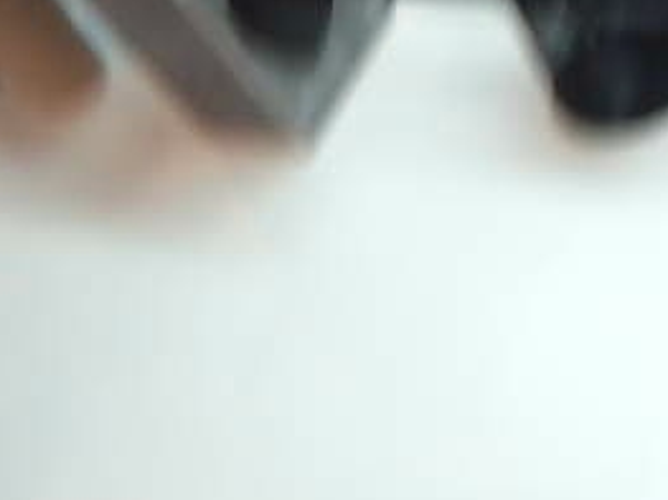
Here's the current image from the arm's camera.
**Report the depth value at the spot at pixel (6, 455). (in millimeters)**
~638 mm

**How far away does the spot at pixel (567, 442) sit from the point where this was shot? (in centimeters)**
~47.8 cm

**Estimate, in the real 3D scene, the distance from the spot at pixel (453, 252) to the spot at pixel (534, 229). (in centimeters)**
~4.4 cm

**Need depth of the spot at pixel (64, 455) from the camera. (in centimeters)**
~61.7 cm

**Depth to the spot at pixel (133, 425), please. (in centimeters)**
~60.7 cm

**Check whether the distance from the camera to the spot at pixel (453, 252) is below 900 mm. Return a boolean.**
True

